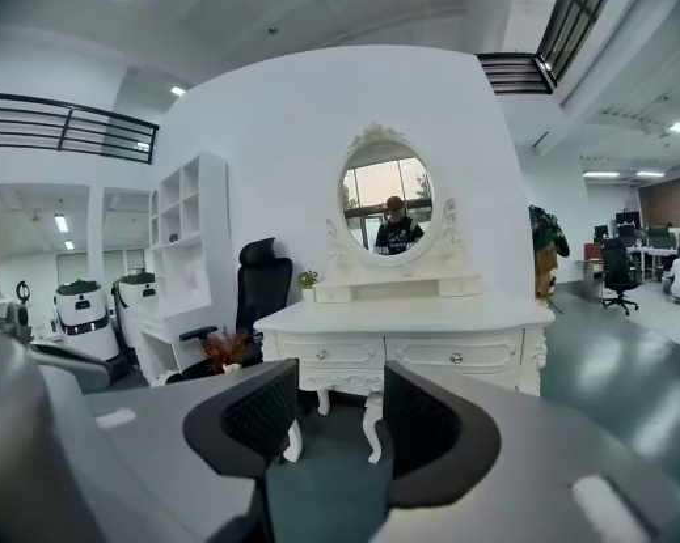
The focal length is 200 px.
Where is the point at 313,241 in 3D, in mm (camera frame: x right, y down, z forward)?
(-155, -178, 1156)

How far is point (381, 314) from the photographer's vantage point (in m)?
0.670

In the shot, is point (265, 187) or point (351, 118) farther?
point (265, 187)

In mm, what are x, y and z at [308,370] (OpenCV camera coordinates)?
(-110, 347, 649)

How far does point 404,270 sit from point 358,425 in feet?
3.066

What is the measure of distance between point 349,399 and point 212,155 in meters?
2.091

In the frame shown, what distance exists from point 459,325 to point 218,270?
1.524 metres

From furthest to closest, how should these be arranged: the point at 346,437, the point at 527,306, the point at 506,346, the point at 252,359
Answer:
the point at 346,437, the point at 252,359, the point at 527,306, the point at 506,346

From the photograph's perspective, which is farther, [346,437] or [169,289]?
[169,289]

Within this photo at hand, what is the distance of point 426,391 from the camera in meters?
0.065

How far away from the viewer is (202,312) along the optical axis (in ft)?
3.937

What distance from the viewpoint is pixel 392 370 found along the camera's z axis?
3.48 inches

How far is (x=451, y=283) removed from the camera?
0.734m

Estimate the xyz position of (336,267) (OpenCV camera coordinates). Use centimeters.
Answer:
(-2.1, -2.0, 102.9)

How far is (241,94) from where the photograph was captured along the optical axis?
4.307ft

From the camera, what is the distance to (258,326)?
72.4 centimetres

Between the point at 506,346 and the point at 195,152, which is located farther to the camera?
the point at 195,152

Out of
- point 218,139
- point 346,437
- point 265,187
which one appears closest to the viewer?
point 346,437

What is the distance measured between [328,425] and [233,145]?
216.2 cm

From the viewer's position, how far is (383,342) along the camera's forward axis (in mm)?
575

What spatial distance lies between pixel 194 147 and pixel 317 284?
6.732 feet

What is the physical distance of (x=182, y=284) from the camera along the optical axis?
5.504 ft

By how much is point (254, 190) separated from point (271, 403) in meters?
1.526
